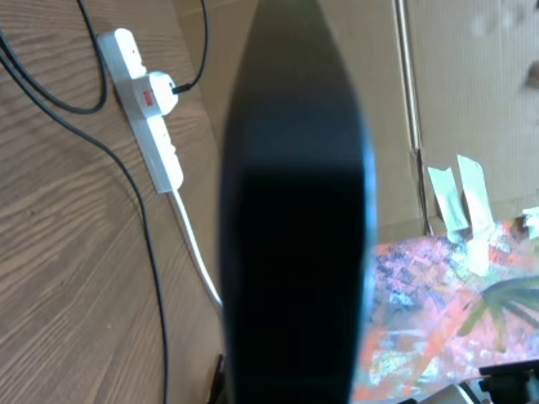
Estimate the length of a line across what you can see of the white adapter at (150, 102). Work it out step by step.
True span ≈ 20.2 cm
Edge pixels: (122, 28), (181, 181)
Span in pixels = √((181 − 122)² + (181 − 28)²) = 164 px
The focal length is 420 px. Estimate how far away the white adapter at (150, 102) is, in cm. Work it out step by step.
Distance = focal length × true span / span in pixels = 420 × 20.2 / 164 = 51.7 cm
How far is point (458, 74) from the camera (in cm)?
89.0
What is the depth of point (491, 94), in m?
0.905
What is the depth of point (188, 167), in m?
0.724
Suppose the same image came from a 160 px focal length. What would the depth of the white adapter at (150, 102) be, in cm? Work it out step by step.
Distance = focal length × true span / span in pixels = 160 × 20.2 / 164 = 19.7 cm
